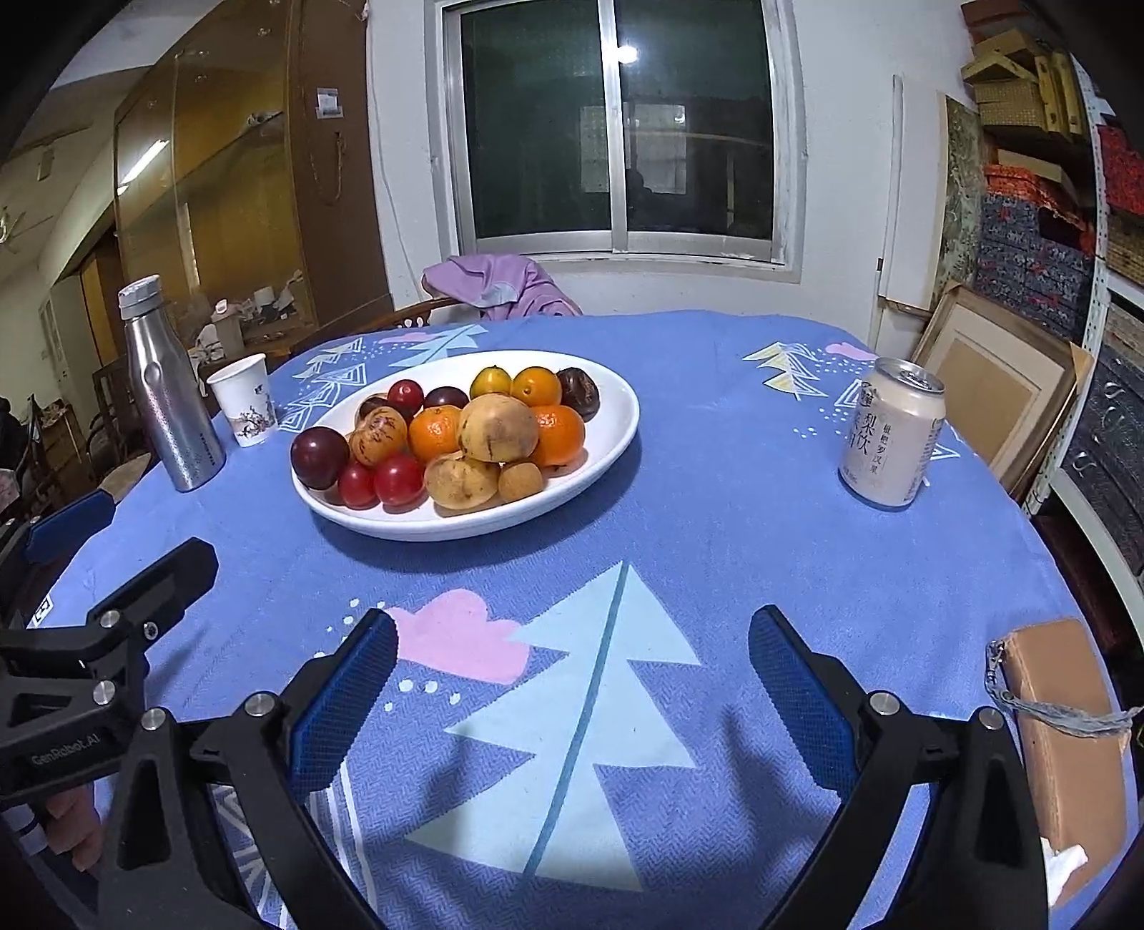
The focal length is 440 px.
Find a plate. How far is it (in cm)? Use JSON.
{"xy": [617, 405], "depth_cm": 32.5}
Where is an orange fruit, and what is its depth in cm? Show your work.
Pixel: (562, 428)
Edges: (555, 466), (559, 404)
Size in the image = √((559 - 555)² + (466 - 404)²) = 62 px
Real size ≈ 3.9 cm
Distance = focal length × real size / size in the image = 440 × 3.9 / 62 = 27.7 cm
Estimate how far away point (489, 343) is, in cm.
52.1
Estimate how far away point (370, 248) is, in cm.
122.0
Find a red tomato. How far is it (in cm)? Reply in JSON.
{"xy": [399, 479], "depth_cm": 25.7}
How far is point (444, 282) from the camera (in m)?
1.097
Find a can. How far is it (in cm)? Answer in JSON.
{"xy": [899, 415], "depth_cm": 21.5}
